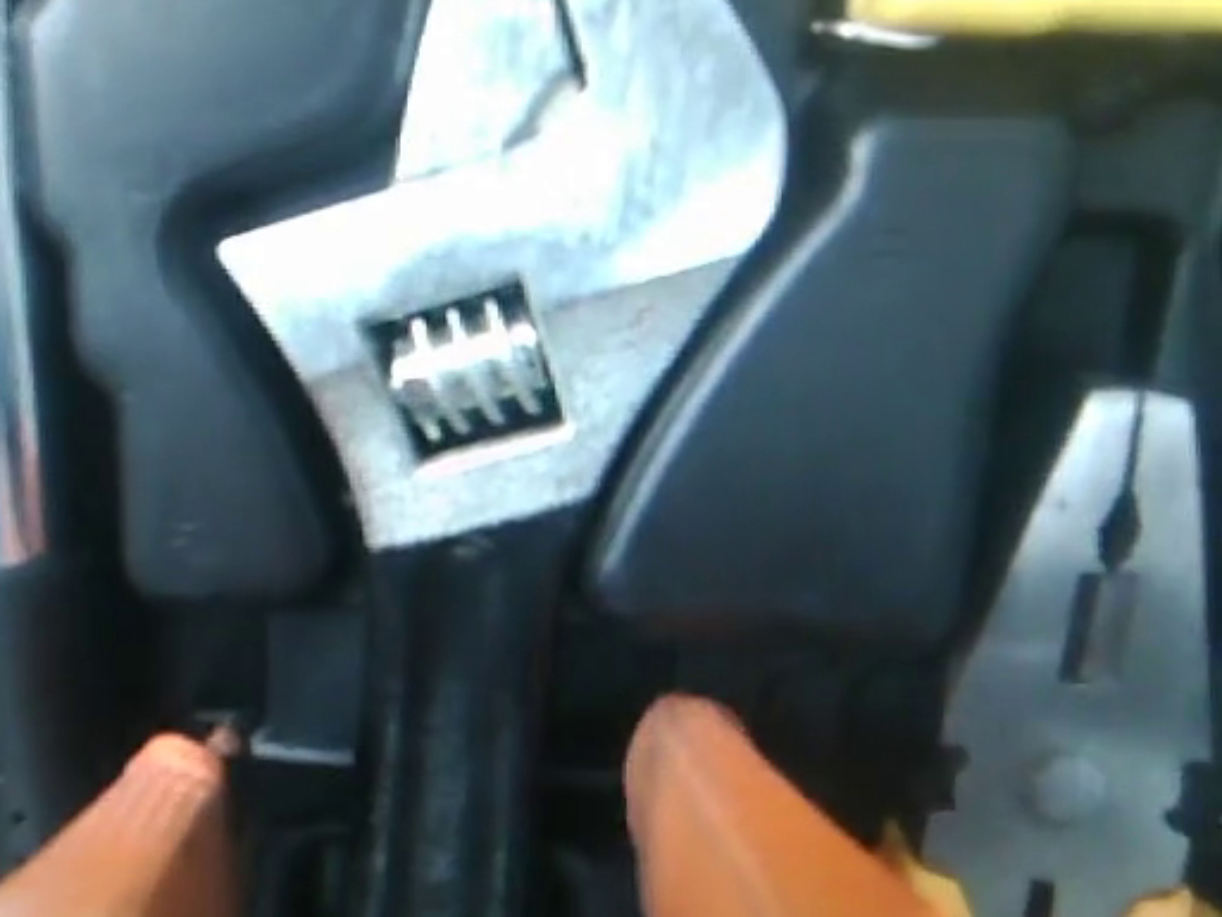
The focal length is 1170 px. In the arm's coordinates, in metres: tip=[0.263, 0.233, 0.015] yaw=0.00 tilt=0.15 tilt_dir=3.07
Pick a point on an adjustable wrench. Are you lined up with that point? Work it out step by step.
Adjustable wrench: pixel (496, 317)
Spot straight below the gripper: (462, 750)
Error right in the picture ≈ 0.001 m
Error up in the picture ≈ 0.047 m
Picture right, in the arm's axes = (cos(yaw), sin(yaw)) = (cos(0.00), sin(0.00)) = (1.000, 0.000)
Picture up, in the arm's axes = (-sin(yaw), cos(yaw)) = (0.000, 1.000)
Move = error right · picture right + error up · picture up = 0.001 · (1.000, 0.000) + 0.047 · (0.000, 1.000) = (0.001, 0.047) m
New position = tip + move = (0.263, 0.233) + (0.001, 0.047) = (0.264, 0.280) m
Distance to move = √(0.001² + 0.047²) = 0.047 m
Lined up (within 0.02 m)? 0.047 ≥ 0.02, so no
